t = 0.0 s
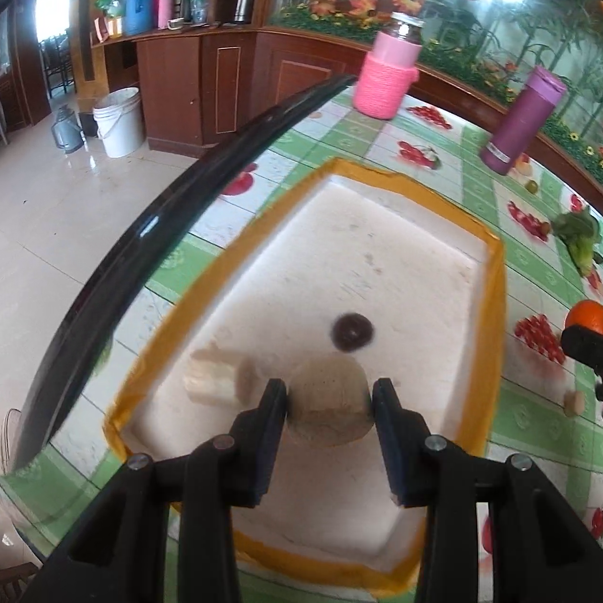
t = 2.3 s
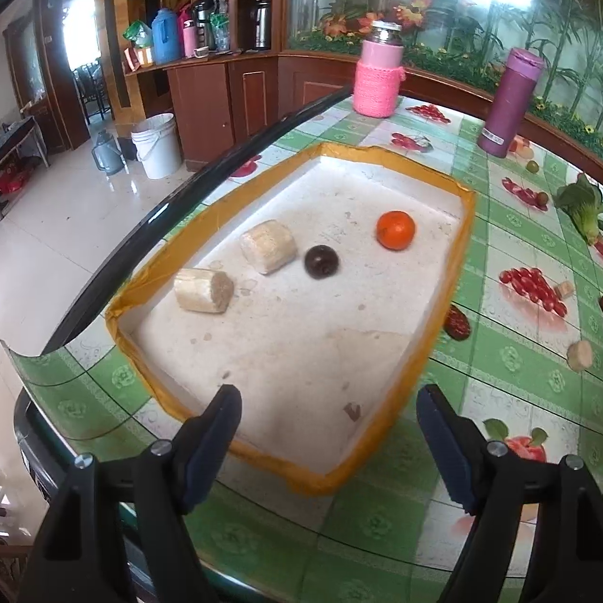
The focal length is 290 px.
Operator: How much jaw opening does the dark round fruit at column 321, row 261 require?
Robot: 3 cm
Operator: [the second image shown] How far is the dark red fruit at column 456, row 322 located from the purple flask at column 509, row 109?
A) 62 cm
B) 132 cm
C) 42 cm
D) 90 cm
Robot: C) 42 cm
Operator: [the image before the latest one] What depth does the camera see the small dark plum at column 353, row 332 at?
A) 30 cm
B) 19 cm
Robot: B) 19 cm
